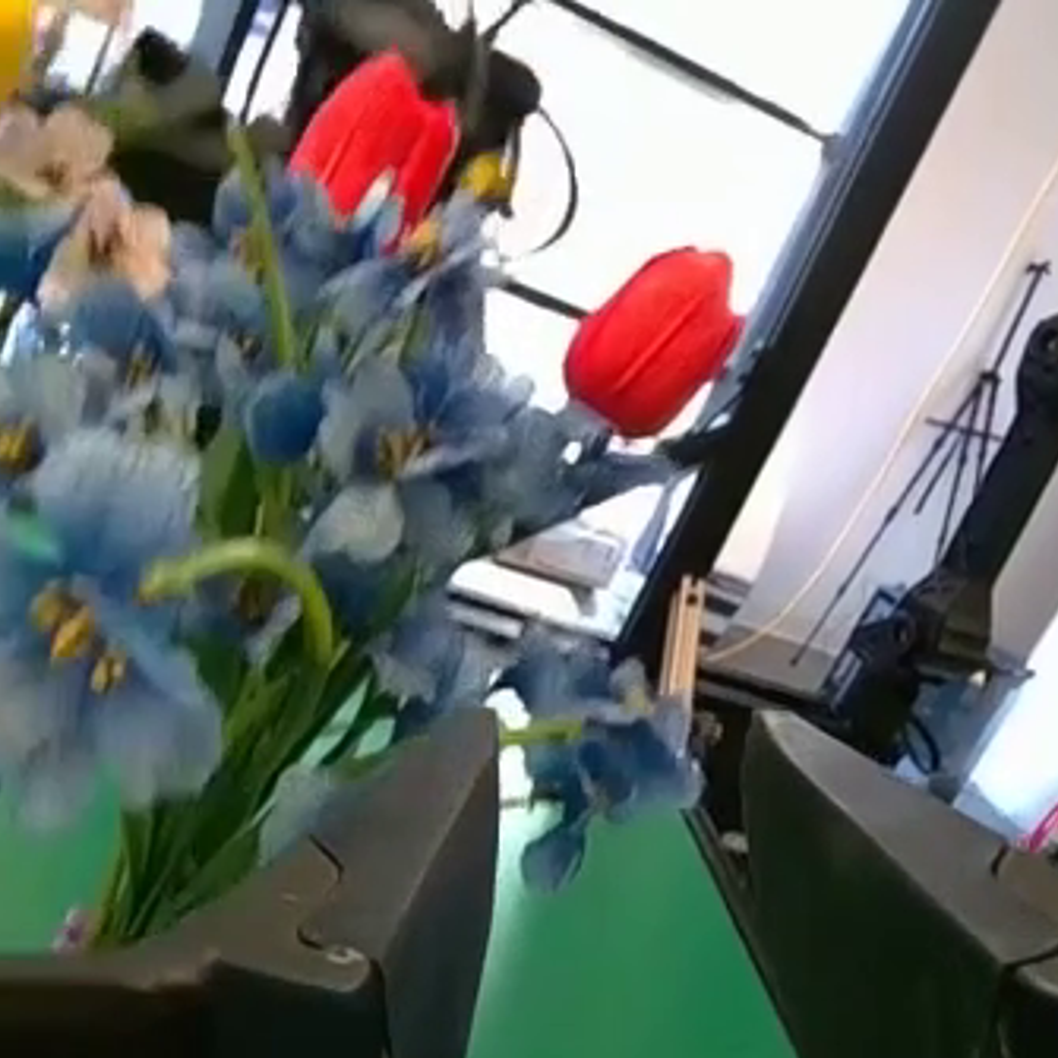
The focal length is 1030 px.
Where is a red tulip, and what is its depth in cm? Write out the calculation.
Location: (655, 342)
Edges: (591, 406), (732, 265)
Apparent size = √((732 - 591)² + (406 - 265)²) = 199 px
Real size ≈ 4.4 cm
Depth = focal length · real size / apparent size = 1030 · 4.4 / 199 = 22.8 cm
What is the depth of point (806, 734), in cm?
10.1
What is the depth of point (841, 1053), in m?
0.08
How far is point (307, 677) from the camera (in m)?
0.17
